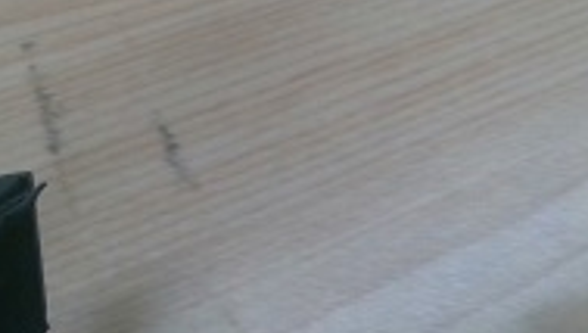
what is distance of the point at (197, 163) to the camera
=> Depth: 12.7 centimetres.
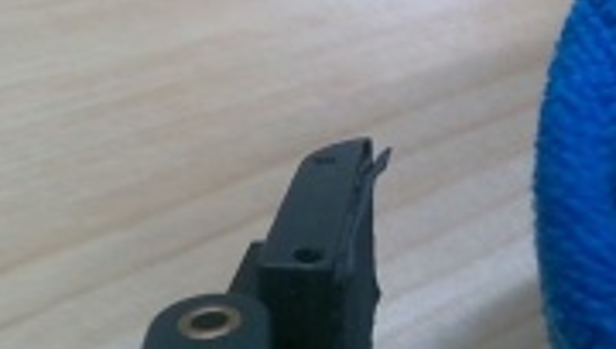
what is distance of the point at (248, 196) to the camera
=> Depth: 15.4 centimetres.
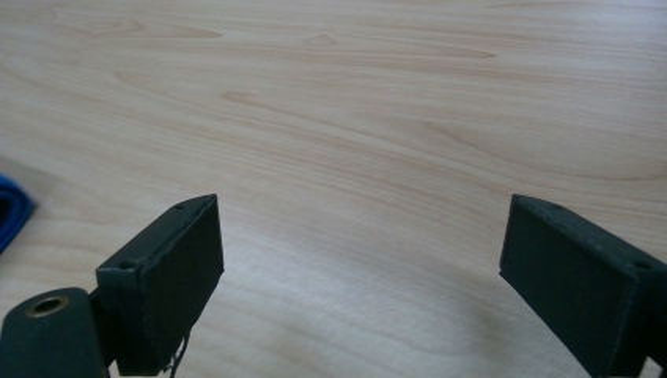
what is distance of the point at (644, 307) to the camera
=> Depth: 5.9 centimetres.
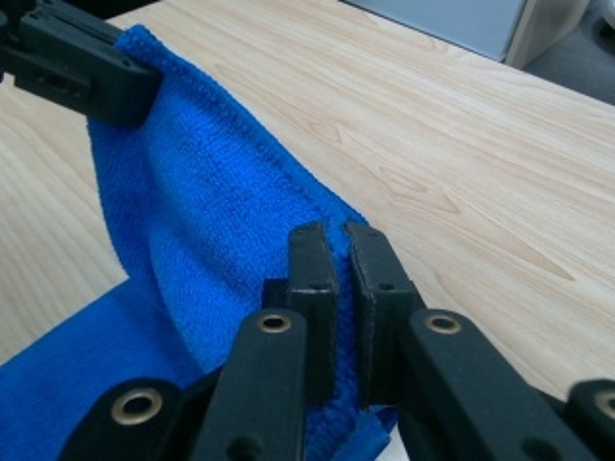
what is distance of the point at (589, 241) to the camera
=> Depth: 25.1 centimetres.
